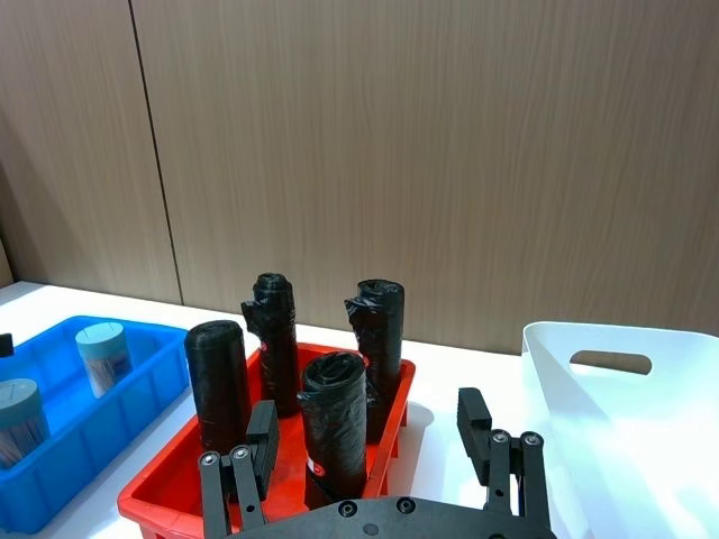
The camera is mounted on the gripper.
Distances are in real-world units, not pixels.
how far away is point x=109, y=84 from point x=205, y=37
18.5 cm
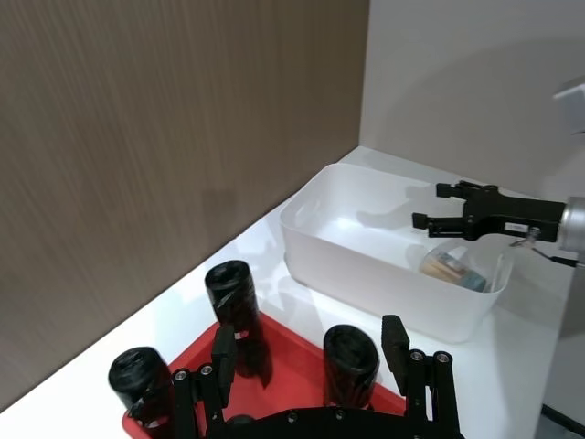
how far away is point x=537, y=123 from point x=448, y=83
17.8 cm
